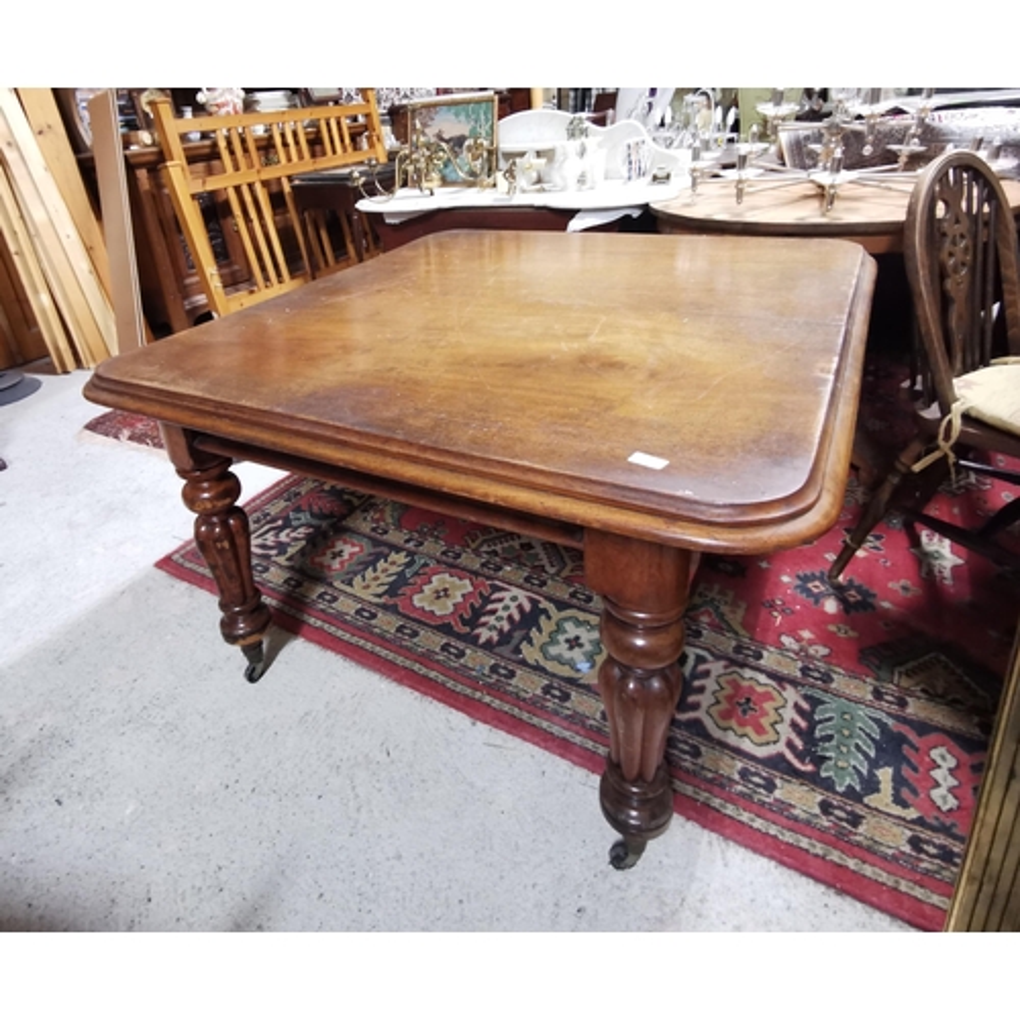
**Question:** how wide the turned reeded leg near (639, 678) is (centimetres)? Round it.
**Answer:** About 13 cm.

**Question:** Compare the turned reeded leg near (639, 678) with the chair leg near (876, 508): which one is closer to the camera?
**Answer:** The turned reeded leg is nearer.

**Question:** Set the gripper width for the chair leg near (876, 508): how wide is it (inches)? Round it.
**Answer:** My estimate is 2 in.

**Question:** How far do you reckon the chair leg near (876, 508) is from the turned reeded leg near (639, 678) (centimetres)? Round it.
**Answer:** Estimated: 86 cm.

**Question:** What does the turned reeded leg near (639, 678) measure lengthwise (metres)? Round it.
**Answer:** Around 0.52 m long.

